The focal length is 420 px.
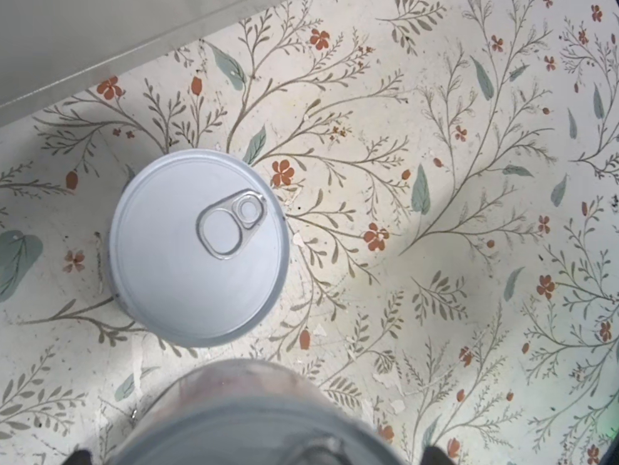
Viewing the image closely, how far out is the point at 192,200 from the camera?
0.546 ft

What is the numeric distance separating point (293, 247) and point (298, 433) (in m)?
0.178

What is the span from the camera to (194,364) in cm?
21.9

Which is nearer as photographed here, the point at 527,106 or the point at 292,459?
the point at 292,459

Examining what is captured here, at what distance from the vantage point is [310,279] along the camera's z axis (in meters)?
0.258

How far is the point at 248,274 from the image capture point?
176 millimetres

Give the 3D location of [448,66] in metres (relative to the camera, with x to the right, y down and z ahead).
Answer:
(0.101, -0.116, 0.333)

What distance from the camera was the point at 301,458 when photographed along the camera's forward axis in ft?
0.258

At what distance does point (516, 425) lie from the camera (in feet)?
1.080

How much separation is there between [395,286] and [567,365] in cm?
17.5

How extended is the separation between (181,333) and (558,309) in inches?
12.58

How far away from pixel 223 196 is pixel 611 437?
0.384 meters

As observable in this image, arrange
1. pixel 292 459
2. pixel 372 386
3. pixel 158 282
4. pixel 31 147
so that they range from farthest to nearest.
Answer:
1. pixel 372 386
2. pixel 31 147
3. pixel 158 282
4. pixel 292 459

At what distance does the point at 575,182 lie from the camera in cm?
39.2

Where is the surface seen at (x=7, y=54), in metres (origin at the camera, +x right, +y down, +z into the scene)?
(-0.110, -0.060, 0.139)

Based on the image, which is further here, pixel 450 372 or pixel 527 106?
pixel 527 106

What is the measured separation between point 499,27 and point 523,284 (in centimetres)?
19.4

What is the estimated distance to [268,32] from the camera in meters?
0.260

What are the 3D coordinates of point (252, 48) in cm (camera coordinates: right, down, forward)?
(-3.6, -10.4, 25.4)

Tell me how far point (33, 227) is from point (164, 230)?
7.9cm

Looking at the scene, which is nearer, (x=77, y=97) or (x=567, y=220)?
(x=77, y=97)

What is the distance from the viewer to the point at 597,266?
39.4cm

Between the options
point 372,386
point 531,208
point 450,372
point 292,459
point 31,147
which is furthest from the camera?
point 531,208
